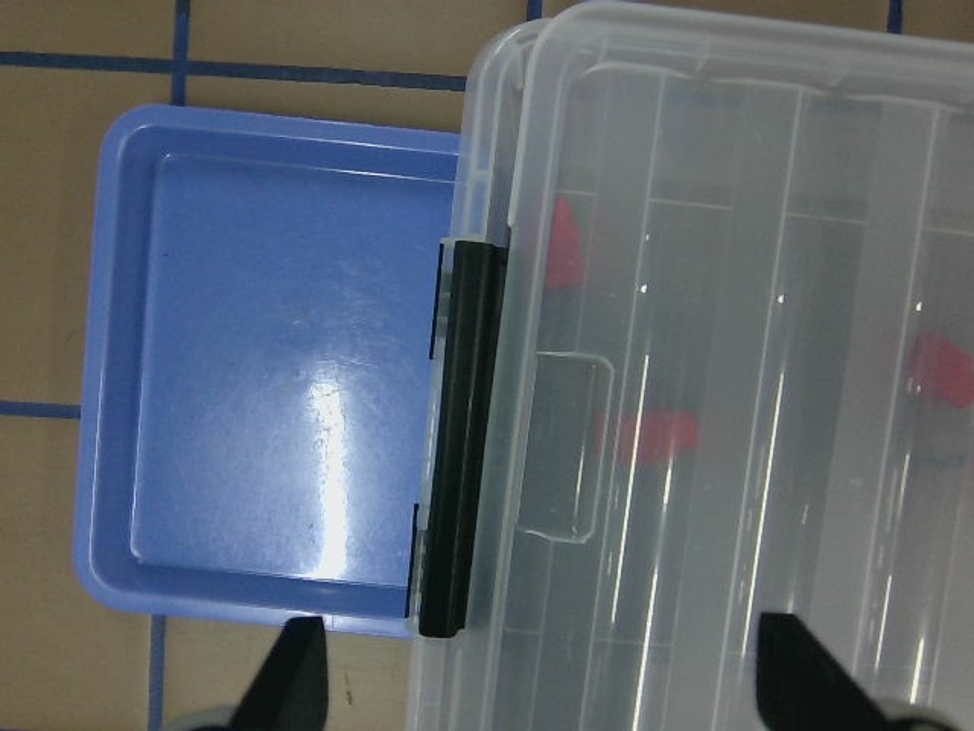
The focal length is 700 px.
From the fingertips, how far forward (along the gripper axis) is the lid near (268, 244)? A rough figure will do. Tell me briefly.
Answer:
0.33 m along the approach axis.
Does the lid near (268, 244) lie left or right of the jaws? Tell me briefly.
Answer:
Left, as far as I can tell.
